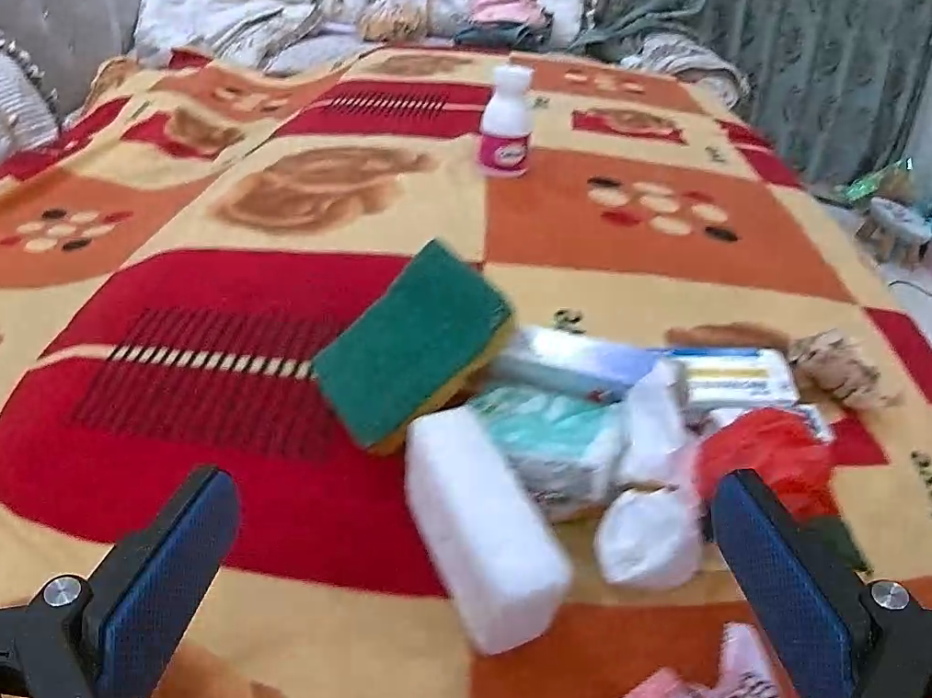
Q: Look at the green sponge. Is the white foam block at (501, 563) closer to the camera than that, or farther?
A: closer
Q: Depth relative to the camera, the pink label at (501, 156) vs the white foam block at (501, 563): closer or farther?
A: farther
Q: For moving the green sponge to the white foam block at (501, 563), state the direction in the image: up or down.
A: down
